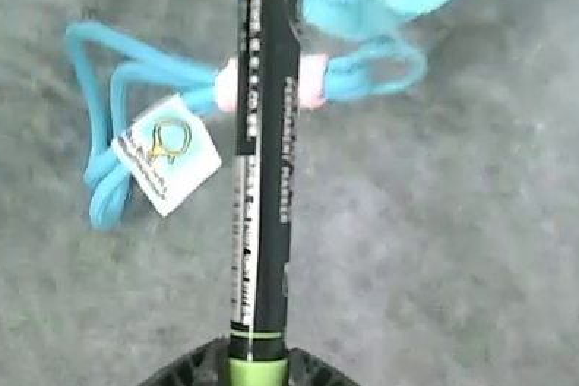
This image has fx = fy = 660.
> How wide do my fingers need to spread to hold the white tag at (168,152)?
Options: 0.015 m | 0.033 m
0.033 m
> what is distance of the white tag at (168,152) to the camera
Options: 0.135 m | 0.245 m
0.245 m
